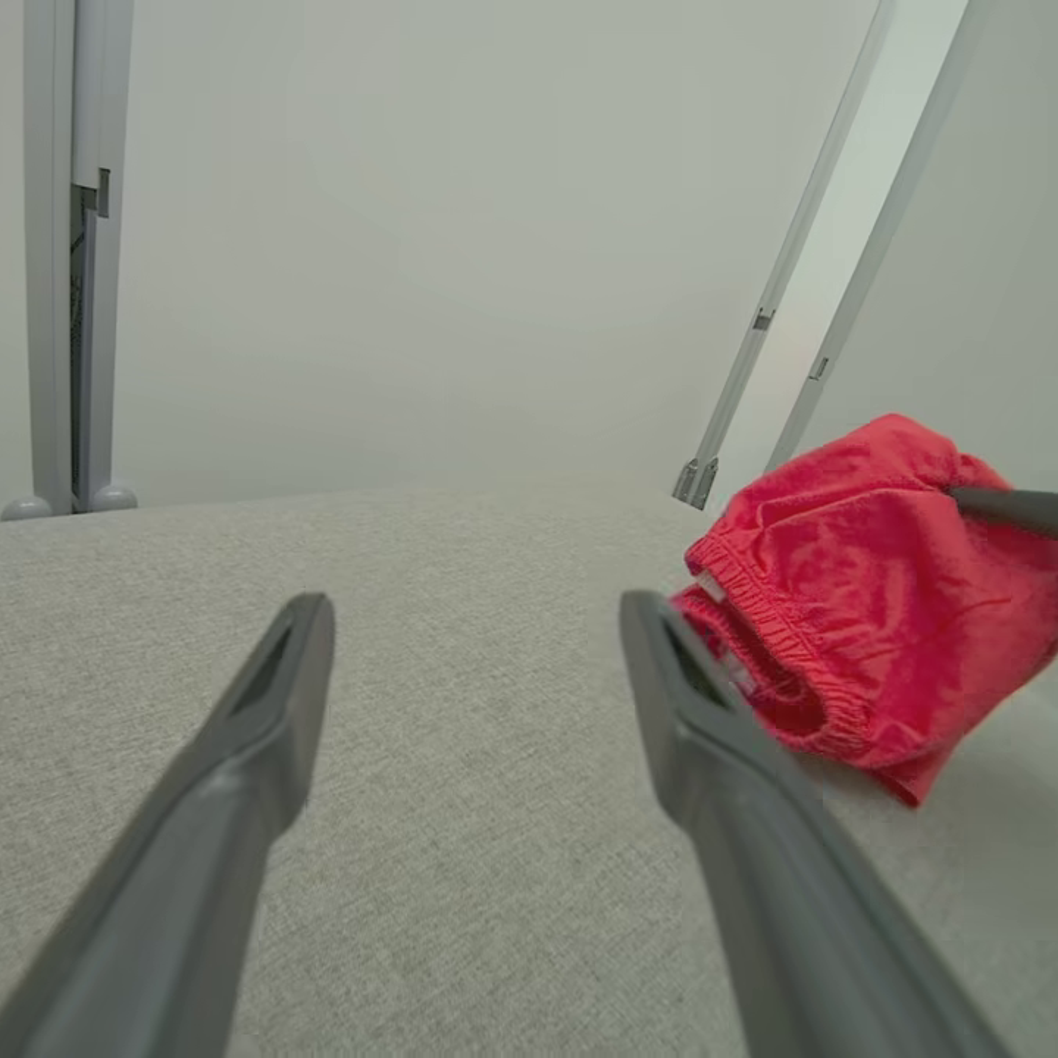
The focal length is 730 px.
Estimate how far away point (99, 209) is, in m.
0.538
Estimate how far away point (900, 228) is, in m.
1.046
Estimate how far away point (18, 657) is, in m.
0.245
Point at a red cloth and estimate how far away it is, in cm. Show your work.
Pixel: (895, 607)
Endpoints: (752, 483), (995, 706)
Span in pixels = sqrt((995 - 752)**2 + (706 - 483)**2) = 330 px
Actual span ~ 14.0 cm
Distance = focal length * actual span / span in pixels = 730 * 14.0 / 330 = 31.0 cm
